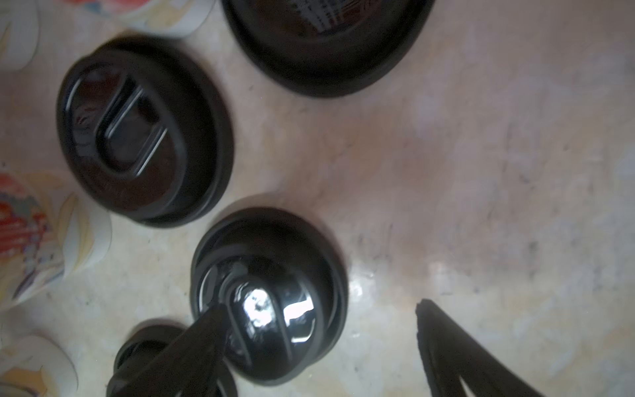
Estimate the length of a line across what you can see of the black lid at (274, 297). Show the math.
Real size ≈ 8.1 cm
Endpoints: (220, 222), (318, 359)
Apparent size = √((318 − 220)² + (359 − 222)²) = 168 px
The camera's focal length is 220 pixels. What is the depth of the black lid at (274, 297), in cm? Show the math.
Depth = focal length × real size / apparent size = 220 × 8.1 / 168 = 10.6 cm
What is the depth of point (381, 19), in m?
0.08
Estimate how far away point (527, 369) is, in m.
0.12
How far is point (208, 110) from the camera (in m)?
0.10
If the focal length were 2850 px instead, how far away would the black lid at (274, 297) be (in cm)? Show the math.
Depth = focal length × real size / apparent size = 2850 × 8.1 / 168 = 137.4 cm
